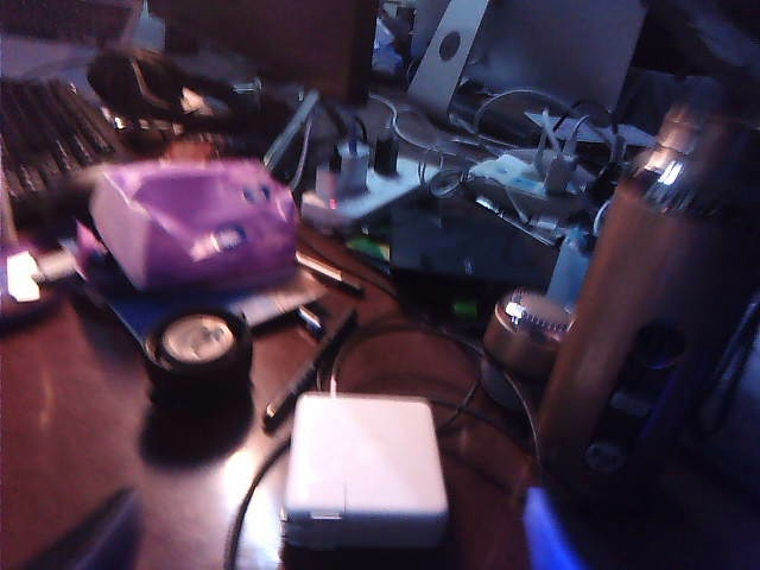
Input: Need depth of the cap at (197, 347) from the camera.
Options: 13 inches | 23 inches
Output: 13 inches
Input: The cap at (197, 347), relative to the gripper: left side or right side?
Options: left | right
Output: left
Input: Along the line the hand is pointing, how far ahead of the fingertips does the adapter at (365, 469) lie?
Options: 2 inches | 5 inches | 1 inch
Output: 5 inches
